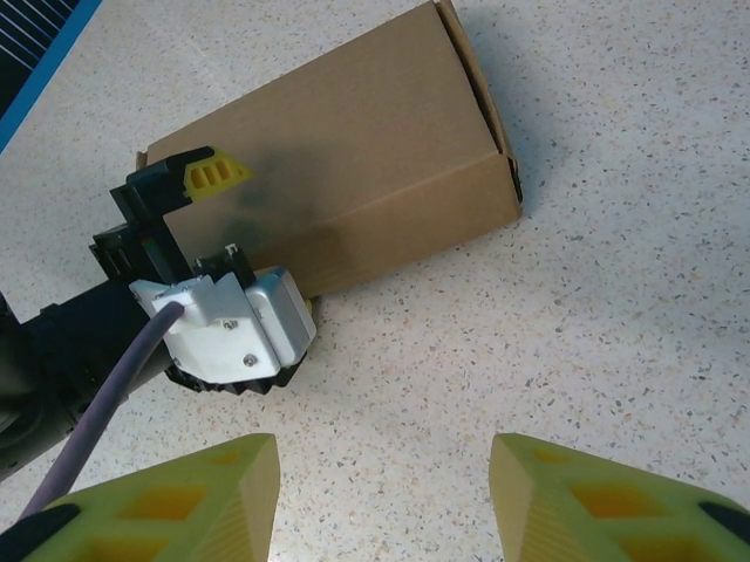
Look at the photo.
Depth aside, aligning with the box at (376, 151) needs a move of 0.002 m left and 0.020 m up.
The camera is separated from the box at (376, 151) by 0.290 m.
